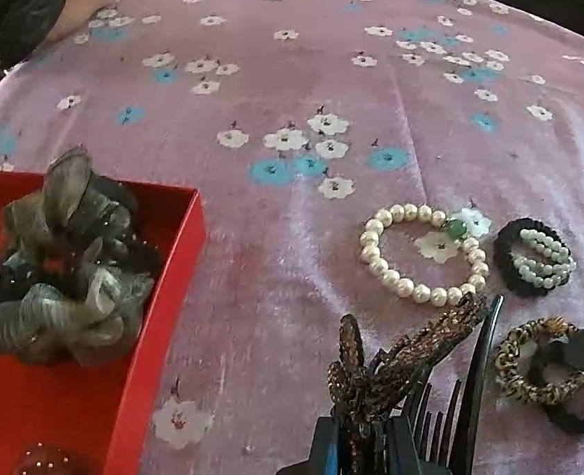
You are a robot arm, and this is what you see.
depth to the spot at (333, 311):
207mm
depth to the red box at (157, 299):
172mm
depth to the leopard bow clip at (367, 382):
117mm
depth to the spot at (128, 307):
162mm
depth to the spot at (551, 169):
289mm
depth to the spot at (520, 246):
228mm
